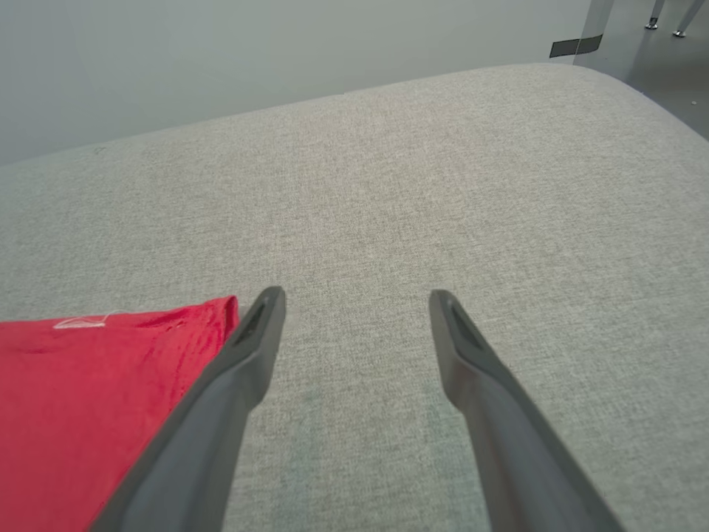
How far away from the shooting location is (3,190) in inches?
10.98

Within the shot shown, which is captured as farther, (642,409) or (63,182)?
(63,182)

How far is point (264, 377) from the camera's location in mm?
82

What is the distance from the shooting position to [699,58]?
1.18 metres

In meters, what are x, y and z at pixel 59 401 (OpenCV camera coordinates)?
(-0.128, 0.059, 0.149)

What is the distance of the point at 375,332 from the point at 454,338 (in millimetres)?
76

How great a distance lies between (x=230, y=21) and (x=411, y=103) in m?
0.29

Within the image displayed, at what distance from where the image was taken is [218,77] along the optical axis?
0.48 meters

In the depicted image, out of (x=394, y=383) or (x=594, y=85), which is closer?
(x=394, y=383)

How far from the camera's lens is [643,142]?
233mm

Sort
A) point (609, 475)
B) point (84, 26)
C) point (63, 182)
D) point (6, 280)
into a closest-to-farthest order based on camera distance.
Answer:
point (609, 475) → point (6, 280) → point (63, 182) → point (84, 26)

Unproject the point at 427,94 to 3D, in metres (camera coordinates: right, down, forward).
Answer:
(0.061, -0.144, 0.303)

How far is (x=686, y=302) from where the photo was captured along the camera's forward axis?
0.519ft

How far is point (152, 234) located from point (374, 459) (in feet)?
0.58

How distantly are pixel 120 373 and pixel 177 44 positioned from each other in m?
0.45

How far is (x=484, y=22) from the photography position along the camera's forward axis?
45.2 centimetres

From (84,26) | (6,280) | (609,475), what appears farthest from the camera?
(84,26)

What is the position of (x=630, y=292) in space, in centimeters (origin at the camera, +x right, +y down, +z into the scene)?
(12.3, 1.2, 16.4)

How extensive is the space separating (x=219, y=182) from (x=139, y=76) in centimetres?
36.2

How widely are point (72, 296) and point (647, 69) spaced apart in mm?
1650

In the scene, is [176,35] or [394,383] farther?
[176,35]

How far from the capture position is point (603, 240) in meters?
0.18

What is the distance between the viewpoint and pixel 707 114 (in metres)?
0.95
